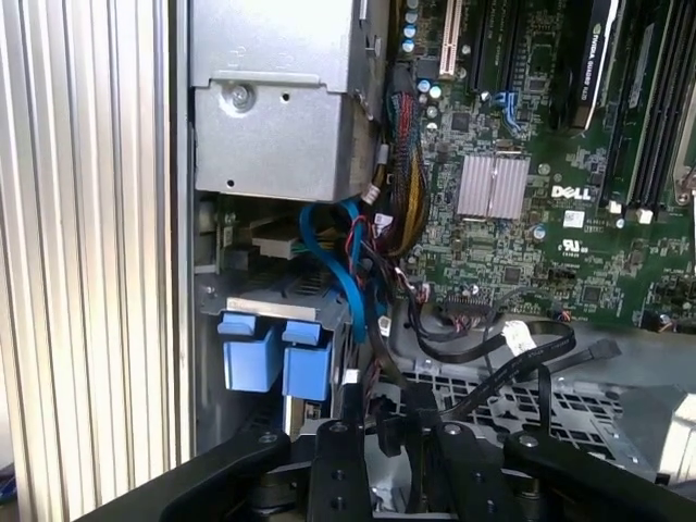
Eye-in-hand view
Query: In terms of distance from the camera, by what margin does pixel column 636, row 143 exceed pixel column 195, row 128? Give it in centimeters. Roughly is fine. Leave out the unit.
Result: 8
Query: Do you think pixel column 262, row 443 or pixel column 77, row 94 is closer to the camera?
Result: pixel column 262, row 443
Query: Compared with pixel column 583, row 294, is pixel column 169, row 114 farther from the camera? Yes or no?
Result: No.
Query: What's the distance from my viewpoint to pixel column 395, row 367? Give it in centimeters. Roughly is fine. Leave out the unit.
Result: 23
